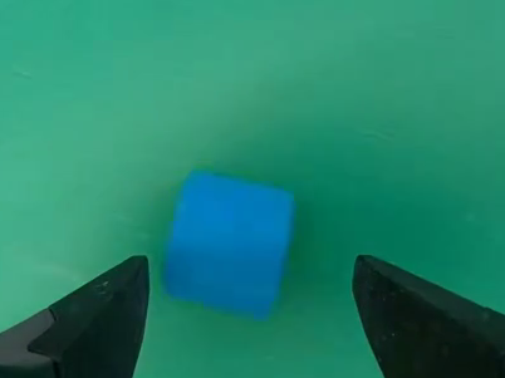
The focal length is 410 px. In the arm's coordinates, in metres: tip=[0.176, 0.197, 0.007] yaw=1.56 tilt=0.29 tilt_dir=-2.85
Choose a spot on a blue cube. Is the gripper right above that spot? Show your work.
Blue cube: pixel (231, 243)
Spot straight below the gripper: (254, 280)
Error right in the image ≈ -0.006 m
Error up in the image ≈ 0.011 m
Image right, in the arm's axes = (cos(yaw), sin(yaw)) = (cos(1.56), sin(1.56)) = (0.011, 1.000)
Image up, in the arm's axes = (-sin(yaw), cos(yaw)) = (-1.000, 0.011)
Move = error right × image right + error up × image up = -0.006 × (0.011, 1.000) + 0.011 × (-1.000, 0.011) = (-0.011, -0.006) m
Goal = tip + move = (0.176, 0.197) + (-0.011, -0.006) = (0.165, 0.191) m
Length of the move = √((-0.011)² + (-0.006)²) = 0.013 m
Lined up (within 0.02 m)? 0.013 < 0.02, so yes
